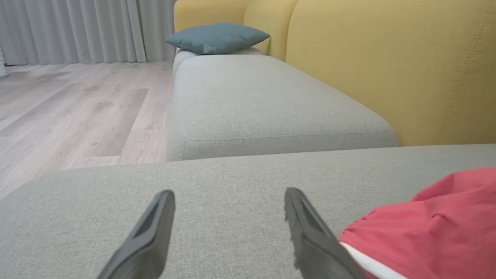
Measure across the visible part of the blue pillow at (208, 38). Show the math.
Physical size ≈ 62.8 cm
Edges: (168, 42), (268, 34)
Size in the image = √((268 - 168)² + (42 - 34)²) = 100 px
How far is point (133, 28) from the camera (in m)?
3.292
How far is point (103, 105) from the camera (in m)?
1.909
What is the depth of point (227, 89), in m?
0.836
